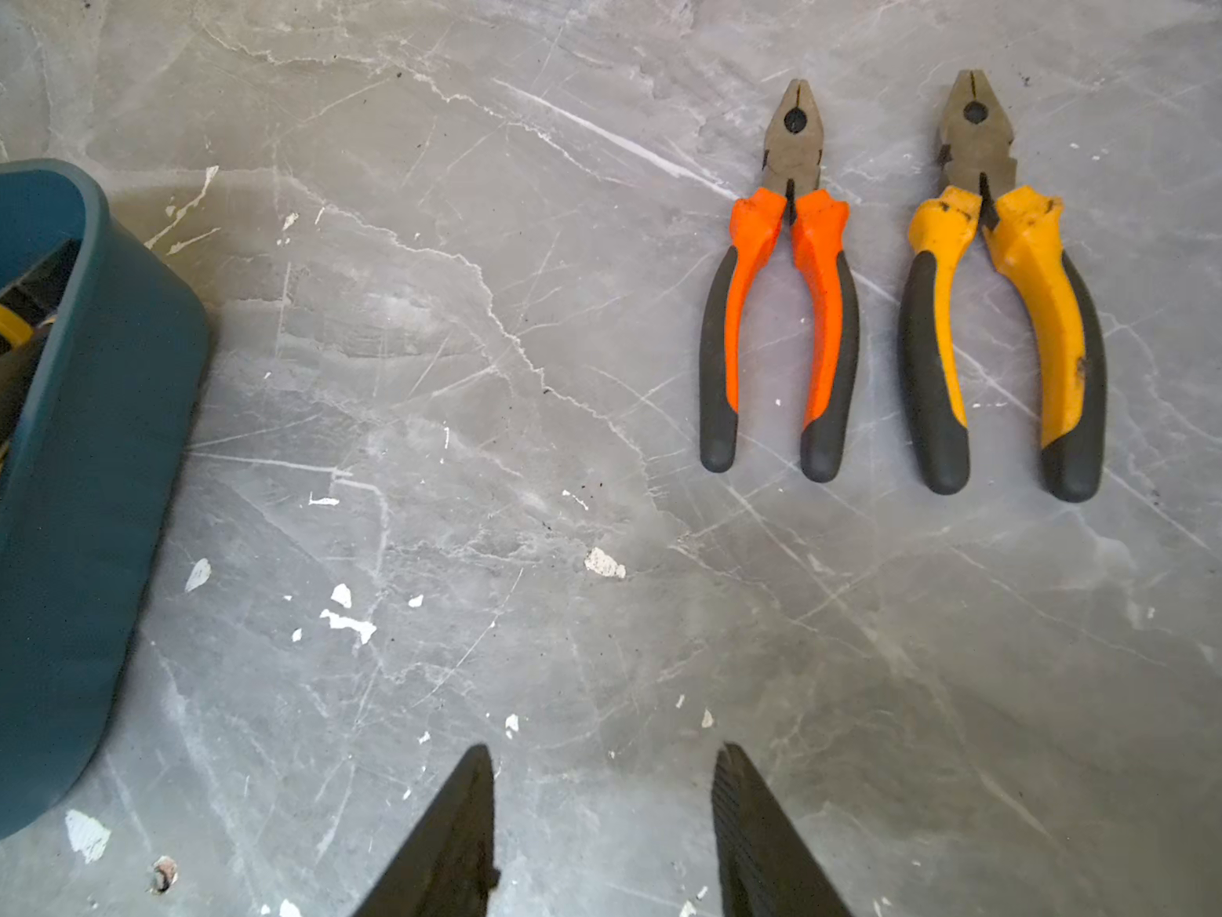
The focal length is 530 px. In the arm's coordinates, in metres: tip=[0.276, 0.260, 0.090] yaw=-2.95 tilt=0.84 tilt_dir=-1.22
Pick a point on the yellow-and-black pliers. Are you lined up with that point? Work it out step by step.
Yellow-and-black pliers: at (981, 201)
Where the gripper would land if lowered vertically: (640, 737)
Offset right in the picture: about 0.131 m
Offset up in the picture: about 0.170 m
Picture right, in the arm's axes = (cos(yaw), sin(yaw)) = (cos(-2.95), sin(-2.95)) = (-0.982, -0.190)
Picture up, in the arm's axes = (-sin(yaw), cos(yaw)) = (0.190, -0.982)
Move = offset right * picture right + offset up * picture up = 0.131 * (-0.982, -0.190) + 0.170 * (0.190, -0.982) = (-0.096, -0.192) m
Goal = tip + move = (0.276, 0.260) + (-0.096, -0.192) = (0.180, 0.068) m
Length of the move = sqrt((-0.096)^2 + (-0.192)^2) = 0.215 m
Lined up (within 0.02 m)? 0.215 >= 0.02, so no
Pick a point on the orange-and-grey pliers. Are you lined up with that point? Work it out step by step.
Orange-and-grey pliers: at (788, 201)
Where the gripper would land if lowered vertically: (640, 737)
Offset right in the picture: about 0.068 m
Offset up in the picture: about 0.191 m
Picture right, in the arm's axes = (cos(yaw), sin(yaw)) = (cos(-2.95), sin(-2.95)) = (-0.982, -0.190)
Picture up, in the arm's axes = (-sin(yaw), cos(yaw)) = (0.190, -0.982)
Move = offset right * picture right + offset up * picture up = 0.068 * (-0.982, -0.190) + 0.191 * (0.190, -0.982) = (-0.030, -0.200) m
Goal = tip + move = (0.276, 0.260) + (-0.030, -0.200) = (0.246, 0.060) m
Length of the move = sqrt((-0.030)^2 + (-0.200)^2) = 0.202 m
Lined up (within 0.02 m)? 0.202 >= 0.02, so no
